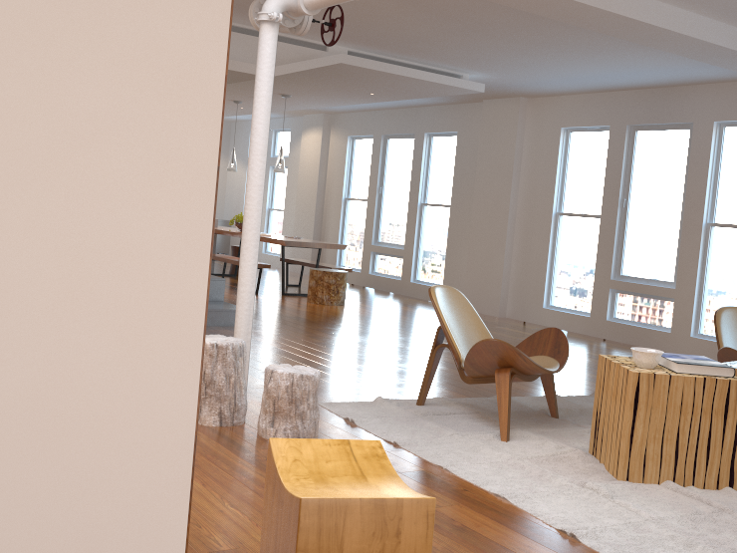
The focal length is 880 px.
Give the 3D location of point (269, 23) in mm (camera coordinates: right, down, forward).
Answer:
(-540, -1379, 4800)

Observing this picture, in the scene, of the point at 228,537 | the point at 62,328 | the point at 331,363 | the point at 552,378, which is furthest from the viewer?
the point at 331,363

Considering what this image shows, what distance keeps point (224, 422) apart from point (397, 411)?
110 cm

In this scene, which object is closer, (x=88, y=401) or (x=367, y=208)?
(x=88, y=401)

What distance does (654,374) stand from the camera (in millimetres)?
3989

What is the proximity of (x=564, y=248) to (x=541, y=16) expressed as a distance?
4165 millimetres

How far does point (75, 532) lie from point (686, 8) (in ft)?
19.9

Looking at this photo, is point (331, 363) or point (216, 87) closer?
point (216, 87)

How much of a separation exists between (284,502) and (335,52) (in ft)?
22.2

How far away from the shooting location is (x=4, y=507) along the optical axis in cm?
128

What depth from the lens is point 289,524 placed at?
7.29ft

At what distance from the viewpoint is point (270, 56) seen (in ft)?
15.8

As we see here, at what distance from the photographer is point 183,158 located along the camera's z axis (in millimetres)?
1363

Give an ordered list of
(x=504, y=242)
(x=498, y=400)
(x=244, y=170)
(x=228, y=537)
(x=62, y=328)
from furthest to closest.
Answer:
(x=244, y=170) > (x=504, y=242) > (x=498, y=400) > (x=228, y=537) > (x=62, y=328)

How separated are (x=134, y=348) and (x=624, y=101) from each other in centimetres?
892

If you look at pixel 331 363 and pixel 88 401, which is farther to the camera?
pixel 331 363

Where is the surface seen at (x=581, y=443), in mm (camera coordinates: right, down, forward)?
(1135, 892, 4706)

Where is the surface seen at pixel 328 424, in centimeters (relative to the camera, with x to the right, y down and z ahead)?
(-21, 78, 464)

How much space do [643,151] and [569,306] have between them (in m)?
1.96

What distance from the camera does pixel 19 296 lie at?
1255 mm

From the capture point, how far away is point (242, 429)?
173 inches

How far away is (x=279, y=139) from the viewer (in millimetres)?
16302

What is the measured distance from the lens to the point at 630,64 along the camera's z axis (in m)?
8.00
